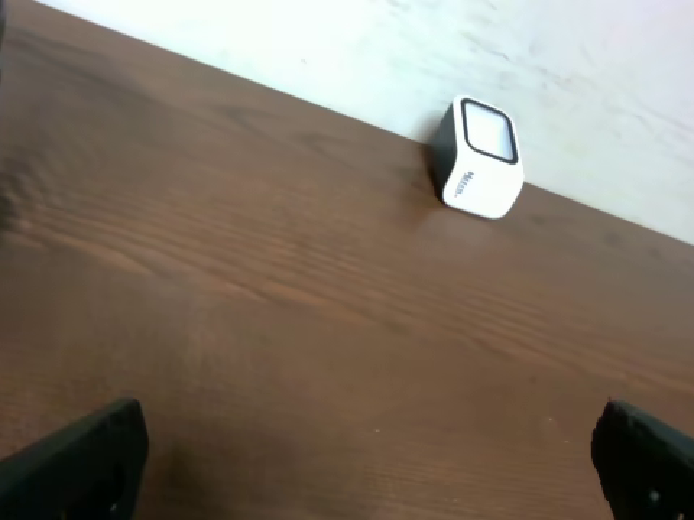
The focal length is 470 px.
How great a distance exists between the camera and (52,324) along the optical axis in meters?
0.253

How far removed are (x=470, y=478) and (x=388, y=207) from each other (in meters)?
0.271

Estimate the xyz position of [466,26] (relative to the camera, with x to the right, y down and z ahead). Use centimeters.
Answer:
(13.9, -27.1, 53.7)

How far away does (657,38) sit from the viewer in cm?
55.0

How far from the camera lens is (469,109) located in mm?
532

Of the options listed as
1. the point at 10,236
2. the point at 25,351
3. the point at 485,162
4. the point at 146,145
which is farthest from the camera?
the point at 485,162

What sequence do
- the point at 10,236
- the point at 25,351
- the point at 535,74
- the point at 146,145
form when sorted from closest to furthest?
the point at 25,351
the point at 10,236
the point at 146,145
the point at 535,74

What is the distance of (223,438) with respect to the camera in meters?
0.241

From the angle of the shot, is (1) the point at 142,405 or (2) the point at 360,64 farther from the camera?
(2) the point at 360,64

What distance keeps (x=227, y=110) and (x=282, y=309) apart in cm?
26.8

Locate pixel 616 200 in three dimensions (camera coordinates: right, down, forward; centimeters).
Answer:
(41.4, -9.2, 70.0)

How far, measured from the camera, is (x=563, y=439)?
1.075 ft

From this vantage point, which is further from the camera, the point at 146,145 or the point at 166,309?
the point at 146,145

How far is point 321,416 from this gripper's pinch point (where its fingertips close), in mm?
185

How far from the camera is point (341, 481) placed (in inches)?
9.72

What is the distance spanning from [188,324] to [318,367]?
0.083 metres

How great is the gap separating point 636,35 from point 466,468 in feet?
1.822

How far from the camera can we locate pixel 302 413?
26.8 centimetres

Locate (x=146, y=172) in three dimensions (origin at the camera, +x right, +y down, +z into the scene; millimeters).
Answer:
(-155, -68, 371)

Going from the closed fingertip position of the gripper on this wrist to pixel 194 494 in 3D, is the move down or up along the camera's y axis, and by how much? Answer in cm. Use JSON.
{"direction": "down", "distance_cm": 7.4}

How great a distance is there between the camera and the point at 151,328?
272 millimetres

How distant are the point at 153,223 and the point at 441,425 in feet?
0.785

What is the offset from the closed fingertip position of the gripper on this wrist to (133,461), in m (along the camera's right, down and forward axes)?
(-0.045, 0.005, -0.003)

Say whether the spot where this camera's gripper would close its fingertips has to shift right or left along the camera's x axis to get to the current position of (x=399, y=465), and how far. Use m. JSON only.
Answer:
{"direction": "right", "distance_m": 0.027}

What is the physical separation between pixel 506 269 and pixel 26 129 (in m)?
0.431

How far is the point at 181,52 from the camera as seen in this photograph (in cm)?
54.7

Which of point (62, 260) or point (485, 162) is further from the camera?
point (485, 162)
